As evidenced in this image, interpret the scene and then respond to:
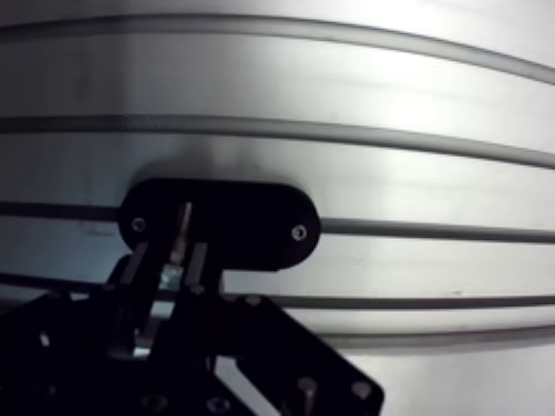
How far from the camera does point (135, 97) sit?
0.193 meters

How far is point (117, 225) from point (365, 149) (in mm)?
131

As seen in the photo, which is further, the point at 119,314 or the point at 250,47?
the point at 250,47

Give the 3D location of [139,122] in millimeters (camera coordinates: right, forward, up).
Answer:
(-69, 202, 43)

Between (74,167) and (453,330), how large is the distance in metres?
0.255

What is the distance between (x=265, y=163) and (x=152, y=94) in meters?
0.065

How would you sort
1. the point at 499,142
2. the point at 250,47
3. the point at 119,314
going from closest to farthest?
the point at 119,314
the point at 250,47
the point at 499,142

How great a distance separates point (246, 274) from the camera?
0.770 ft

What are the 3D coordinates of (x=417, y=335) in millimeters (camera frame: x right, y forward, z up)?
(93, 260, -83)

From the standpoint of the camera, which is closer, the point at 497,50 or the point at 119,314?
the point at 119,314

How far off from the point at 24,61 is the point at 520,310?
0.346 meters

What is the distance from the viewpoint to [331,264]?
0.772 ft

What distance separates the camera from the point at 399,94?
7.88 inches

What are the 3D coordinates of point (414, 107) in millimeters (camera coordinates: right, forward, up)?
(70, 203, 51)

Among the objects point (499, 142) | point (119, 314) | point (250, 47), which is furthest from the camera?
point (499, 142)

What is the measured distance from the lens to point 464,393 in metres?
0.270

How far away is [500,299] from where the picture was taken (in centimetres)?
25.6

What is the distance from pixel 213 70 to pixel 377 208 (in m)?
0.110

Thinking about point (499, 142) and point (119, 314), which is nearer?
point (119, 314)

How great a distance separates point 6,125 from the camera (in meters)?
0.196

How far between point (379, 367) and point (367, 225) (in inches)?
3.78

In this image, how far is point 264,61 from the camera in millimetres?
192

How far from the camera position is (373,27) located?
0.614 feet
